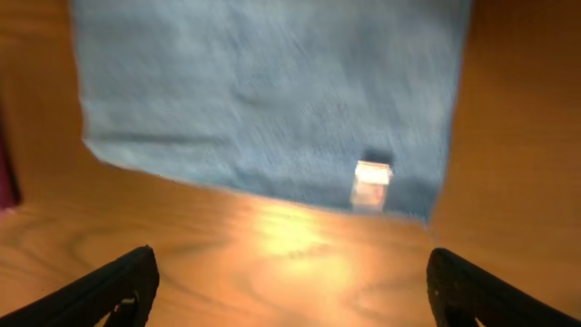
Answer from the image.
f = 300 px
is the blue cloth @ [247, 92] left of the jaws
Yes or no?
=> Yes.
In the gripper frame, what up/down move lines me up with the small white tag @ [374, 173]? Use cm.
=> Down by 2.3 cm.
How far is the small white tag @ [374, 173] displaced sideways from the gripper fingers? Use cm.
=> Right by 6.1 cm.
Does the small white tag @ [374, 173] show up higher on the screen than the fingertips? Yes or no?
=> Yes.
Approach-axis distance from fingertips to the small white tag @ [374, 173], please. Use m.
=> 0.116 m.
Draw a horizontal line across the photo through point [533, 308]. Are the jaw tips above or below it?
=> Above.
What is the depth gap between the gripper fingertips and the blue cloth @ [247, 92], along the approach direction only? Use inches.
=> 5.9 in.
